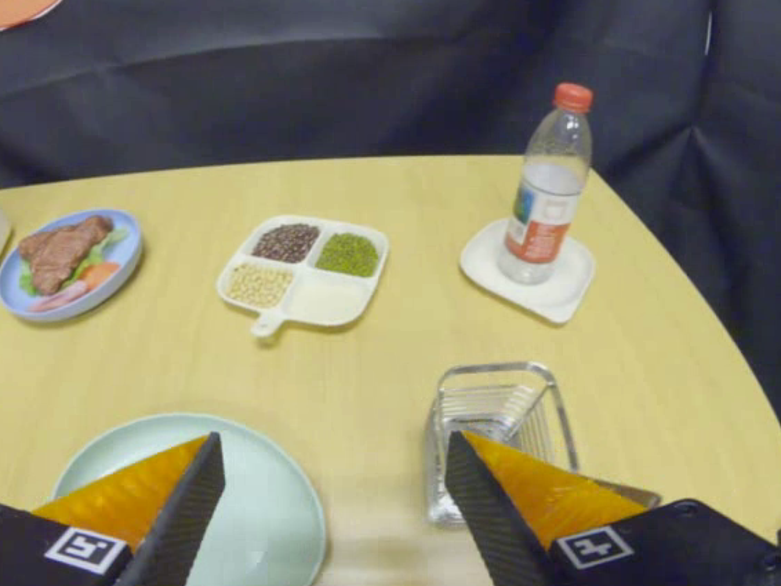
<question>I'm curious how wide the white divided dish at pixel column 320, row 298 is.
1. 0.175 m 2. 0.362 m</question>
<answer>1</answer>
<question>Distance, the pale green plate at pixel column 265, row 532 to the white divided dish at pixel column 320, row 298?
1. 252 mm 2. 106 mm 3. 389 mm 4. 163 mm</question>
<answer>1</answer>
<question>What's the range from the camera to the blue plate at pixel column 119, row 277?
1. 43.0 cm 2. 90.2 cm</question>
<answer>1</answer>
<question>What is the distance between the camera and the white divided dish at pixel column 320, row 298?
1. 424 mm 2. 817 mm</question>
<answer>1</answer>
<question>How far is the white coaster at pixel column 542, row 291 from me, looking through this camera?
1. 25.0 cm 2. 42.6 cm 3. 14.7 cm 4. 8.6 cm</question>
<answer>2</answer>
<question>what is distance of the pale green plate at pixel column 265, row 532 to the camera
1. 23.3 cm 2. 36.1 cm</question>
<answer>1</answer>
